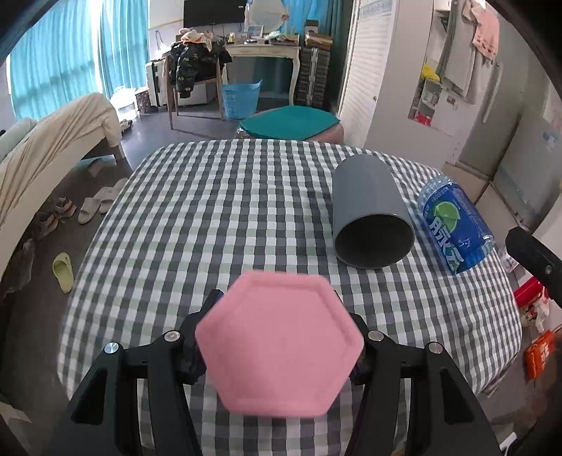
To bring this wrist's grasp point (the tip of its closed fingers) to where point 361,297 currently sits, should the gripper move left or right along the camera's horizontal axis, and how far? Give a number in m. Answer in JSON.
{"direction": "right", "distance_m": 0.075}

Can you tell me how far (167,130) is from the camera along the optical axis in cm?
154.0

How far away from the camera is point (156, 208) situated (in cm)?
21.9

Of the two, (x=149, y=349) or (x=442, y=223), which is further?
(x=442, y=223)

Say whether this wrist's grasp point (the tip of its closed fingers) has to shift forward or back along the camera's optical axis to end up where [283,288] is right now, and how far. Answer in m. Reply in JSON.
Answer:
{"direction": "back", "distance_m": 0.052}

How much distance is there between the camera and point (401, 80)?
2.327ft

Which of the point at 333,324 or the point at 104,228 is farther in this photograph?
the point at 104,228

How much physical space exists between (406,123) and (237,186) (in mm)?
1148

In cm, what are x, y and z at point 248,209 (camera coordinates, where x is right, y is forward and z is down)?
(-2.7, 22.6, -3.2)

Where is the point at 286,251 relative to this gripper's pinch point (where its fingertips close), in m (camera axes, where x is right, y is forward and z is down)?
(0.012, 0.065, -0.025)

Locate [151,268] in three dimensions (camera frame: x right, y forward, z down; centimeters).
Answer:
(-11.2, 17.3, 2.5)

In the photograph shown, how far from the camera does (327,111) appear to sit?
193.6cm

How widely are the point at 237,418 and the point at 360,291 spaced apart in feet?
0.467

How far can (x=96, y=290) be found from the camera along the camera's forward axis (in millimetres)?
150

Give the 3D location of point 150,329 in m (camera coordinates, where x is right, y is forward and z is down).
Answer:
(-0.097, 0.140, 0.070)

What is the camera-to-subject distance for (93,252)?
0.175 m

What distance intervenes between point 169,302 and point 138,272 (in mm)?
46

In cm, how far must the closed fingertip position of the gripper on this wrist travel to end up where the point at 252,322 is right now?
6.4

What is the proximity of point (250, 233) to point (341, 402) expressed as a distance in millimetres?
168

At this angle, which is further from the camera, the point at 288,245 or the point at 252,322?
the point at 288,245

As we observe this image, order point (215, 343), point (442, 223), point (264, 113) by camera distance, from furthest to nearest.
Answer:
point (264, 113)
point (442, 223)
point (215, 343)

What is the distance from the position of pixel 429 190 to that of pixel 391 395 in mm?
253

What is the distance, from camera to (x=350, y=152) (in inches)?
12.81

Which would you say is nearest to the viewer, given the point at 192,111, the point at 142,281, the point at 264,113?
the point at 142,281

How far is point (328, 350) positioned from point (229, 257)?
14.0cm

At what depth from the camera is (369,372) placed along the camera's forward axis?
60mm

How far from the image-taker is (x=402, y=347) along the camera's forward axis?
0.065 m
